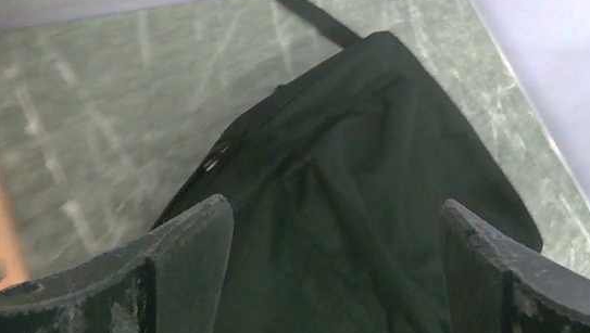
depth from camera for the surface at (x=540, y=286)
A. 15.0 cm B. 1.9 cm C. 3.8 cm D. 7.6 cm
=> D
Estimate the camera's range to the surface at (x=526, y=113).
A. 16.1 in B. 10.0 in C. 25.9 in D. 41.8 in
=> C
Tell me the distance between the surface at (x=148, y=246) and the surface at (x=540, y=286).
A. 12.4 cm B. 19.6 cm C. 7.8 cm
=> C
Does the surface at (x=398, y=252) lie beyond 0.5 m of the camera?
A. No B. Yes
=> A
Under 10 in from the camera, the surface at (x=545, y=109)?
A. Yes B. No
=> B
